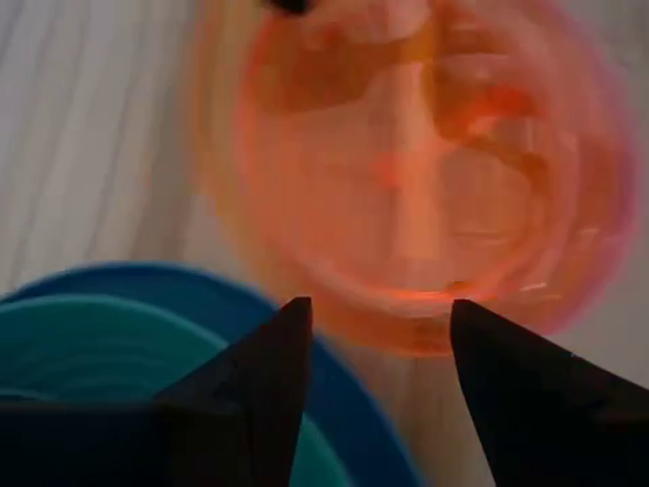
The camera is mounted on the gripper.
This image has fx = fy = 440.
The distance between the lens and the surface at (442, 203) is 185 millimetres.
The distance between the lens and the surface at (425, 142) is 194 millimetres.
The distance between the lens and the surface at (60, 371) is 164 millimetres.
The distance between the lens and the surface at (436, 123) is 196 millimetres.
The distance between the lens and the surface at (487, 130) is 190 millimetres.
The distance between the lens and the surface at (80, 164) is 229 millimetres.
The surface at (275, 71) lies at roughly 221 millimetres from the camera.
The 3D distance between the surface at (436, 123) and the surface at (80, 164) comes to 178 millimetres.
